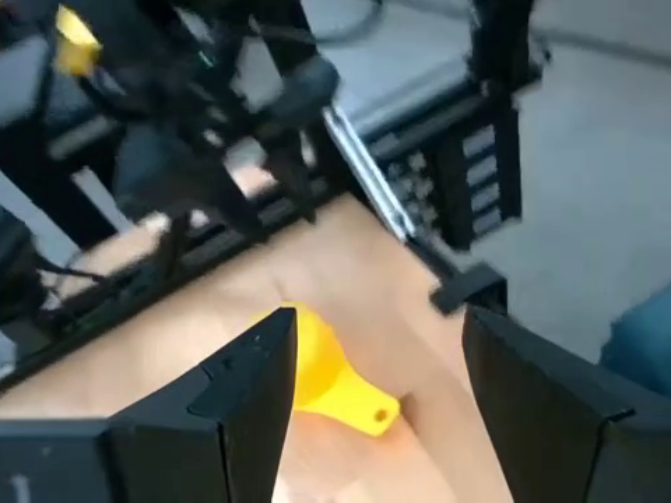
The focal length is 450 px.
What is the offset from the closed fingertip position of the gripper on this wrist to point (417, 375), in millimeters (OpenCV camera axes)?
(48, 70, 219)

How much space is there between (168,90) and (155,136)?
0.094 ft

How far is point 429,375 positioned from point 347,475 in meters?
0.089

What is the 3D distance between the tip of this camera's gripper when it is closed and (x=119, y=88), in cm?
23.7

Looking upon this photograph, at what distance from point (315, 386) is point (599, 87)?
1.927m

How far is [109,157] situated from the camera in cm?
77.5

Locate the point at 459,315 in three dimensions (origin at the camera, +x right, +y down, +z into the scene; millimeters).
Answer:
(97, 50, 351)

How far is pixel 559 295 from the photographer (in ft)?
3.954

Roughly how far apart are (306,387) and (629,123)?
5.637 ft

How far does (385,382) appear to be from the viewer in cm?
33.3

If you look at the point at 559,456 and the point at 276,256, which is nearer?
the point at 559,456

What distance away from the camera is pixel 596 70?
1.841m

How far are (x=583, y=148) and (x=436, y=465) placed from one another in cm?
158.0

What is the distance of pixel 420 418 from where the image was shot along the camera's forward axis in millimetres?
305

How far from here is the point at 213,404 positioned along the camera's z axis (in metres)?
0.062

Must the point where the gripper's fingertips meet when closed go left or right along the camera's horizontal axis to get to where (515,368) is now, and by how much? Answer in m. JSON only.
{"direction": "right", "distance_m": 0.020}

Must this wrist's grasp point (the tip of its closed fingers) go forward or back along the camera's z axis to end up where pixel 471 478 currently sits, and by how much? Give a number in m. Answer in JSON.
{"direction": "forward", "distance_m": 0.159}

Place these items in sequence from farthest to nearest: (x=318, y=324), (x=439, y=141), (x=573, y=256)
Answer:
1. (x=573, y=256)
2. (x=439, y=141)
3. (x=318, y=324)

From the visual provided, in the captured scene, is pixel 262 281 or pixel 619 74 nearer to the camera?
pixel 262 281

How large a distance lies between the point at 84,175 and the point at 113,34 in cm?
59.9

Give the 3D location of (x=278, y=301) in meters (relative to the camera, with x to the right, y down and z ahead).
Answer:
(-0.053, 0.047, 0.428)

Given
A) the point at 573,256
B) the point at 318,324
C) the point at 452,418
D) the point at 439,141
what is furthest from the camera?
the point at 573,256

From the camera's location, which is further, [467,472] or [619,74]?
[619,74]

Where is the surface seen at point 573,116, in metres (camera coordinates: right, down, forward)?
(0.899, -0.508, 1.689)

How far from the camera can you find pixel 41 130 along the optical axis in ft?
2.337

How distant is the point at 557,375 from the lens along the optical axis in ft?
0.230

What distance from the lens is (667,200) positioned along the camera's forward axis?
129.7 cm
